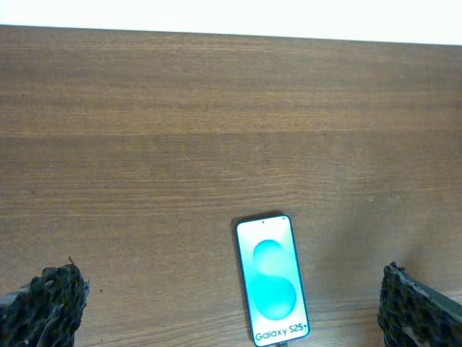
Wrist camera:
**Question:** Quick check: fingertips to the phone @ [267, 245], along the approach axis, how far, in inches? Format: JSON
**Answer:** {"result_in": 10.1}

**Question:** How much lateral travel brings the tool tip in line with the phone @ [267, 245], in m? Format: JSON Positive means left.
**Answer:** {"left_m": -0.037}

